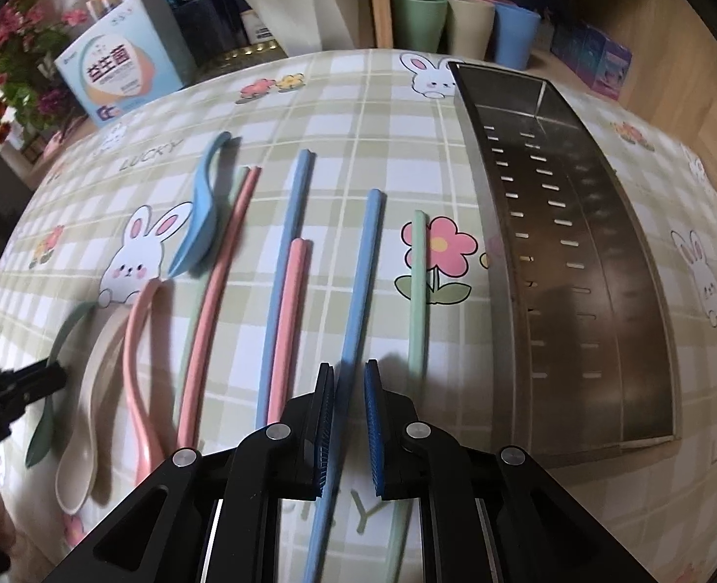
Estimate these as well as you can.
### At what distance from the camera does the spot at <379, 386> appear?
9.9 cm

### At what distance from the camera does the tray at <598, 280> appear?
13.9 cm

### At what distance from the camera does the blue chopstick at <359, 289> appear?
14.7 cm

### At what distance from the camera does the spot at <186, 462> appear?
5.7 cm

